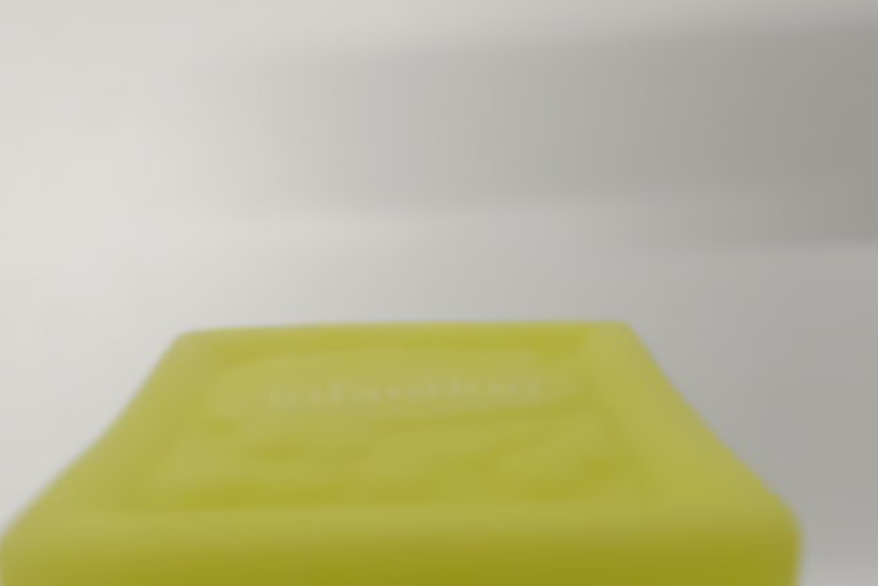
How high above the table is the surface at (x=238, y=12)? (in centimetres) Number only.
0.0
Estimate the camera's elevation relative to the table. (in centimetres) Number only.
31.2
